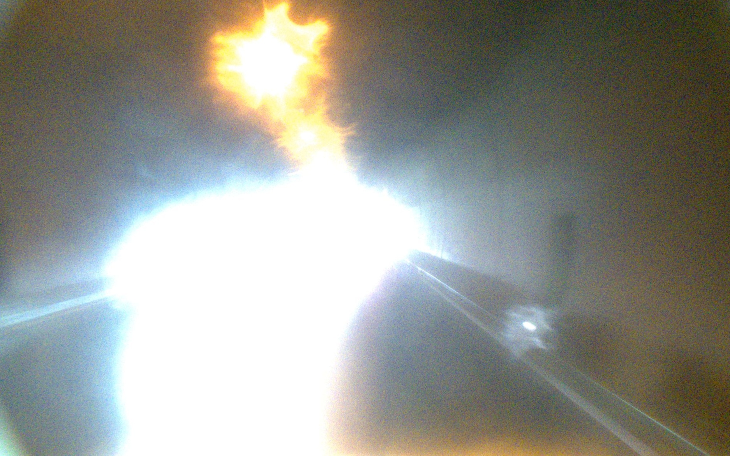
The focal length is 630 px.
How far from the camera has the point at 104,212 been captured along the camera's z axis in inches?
640

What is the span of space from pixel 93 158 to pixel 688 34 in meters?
13.6

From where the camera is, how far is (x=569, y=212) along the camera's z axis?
11566mm

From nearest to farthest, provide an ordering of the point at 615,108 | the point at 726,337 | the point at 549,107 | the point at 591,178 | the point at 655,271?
the point at 726,337
the point at 655,271
the point at 615,108
the point at 591,178
the point at 549,107

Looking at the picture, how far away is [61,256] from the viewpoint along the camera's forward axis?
552 inches

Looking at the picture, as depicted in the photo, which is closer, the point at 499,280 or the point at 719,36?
the point at 719,36

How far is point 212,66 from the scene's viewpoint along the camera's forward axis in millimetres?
14457

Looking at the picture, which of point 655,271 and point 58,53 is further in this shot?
point 58,53

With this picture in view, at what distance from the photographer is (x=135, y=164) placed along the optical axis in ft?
61.8

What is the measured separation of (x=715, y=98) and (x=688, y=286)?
80.9 inches

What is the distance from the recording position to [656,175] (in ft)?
26.2

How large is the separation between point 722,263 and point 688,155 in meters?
1.30

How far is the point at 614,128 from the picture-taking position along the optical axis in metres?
9.11

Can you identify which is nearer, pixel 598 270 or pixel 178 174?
pixel 598 270

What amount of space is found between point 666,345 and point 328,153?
2441 cm

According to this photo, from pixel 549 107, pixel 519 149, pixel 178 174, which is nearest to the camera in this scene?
pixel 549 107

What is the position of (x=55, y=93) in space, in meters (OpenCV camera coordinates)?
(-6.39, -2.64, 13.00)

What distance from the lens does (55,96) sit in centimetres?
1305

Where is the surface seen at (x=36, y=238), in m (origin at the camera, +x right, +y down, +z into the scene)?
(-6.74, 0.20, 12.99)

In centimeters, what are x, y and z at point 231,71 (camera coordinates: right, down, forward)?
(-320, -357, 1505)

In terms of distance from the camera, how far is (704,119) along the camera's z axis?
681 cm

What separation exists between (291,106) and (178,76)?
4.41m

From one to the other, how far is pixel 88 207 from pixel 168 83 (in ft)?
11.7
